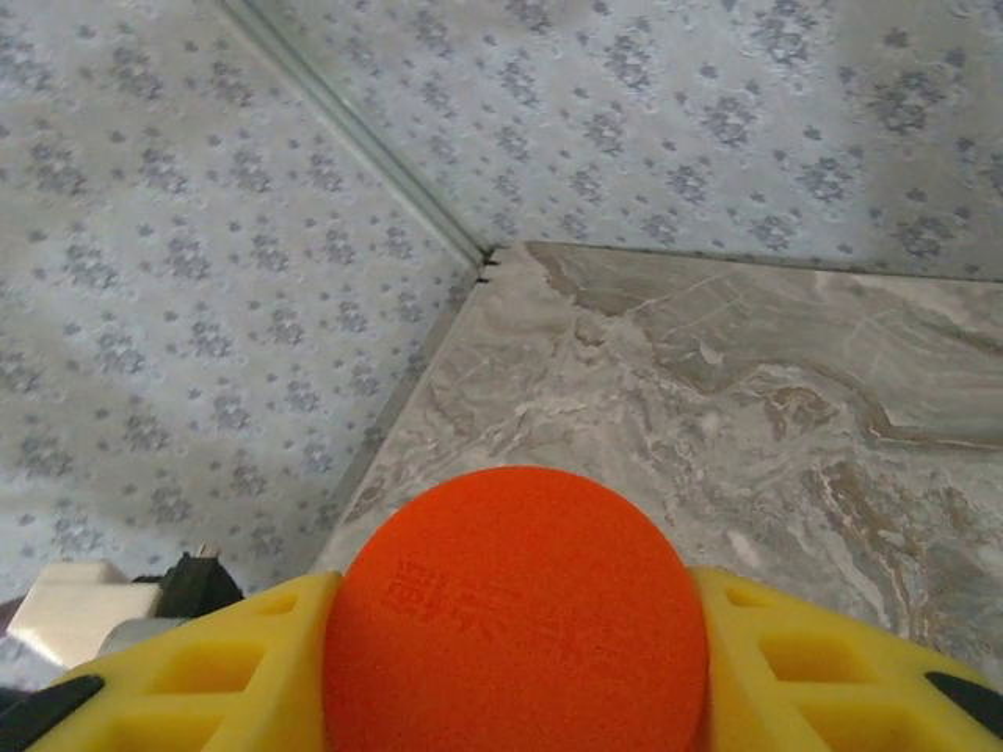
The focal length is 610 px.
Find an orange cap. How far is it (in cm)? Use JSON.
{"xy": [517, 614], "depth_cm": 8.2}
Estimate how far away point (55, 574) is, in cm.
13.2
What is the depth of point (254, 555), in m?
0.744
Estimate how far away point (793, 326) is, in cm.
52.6
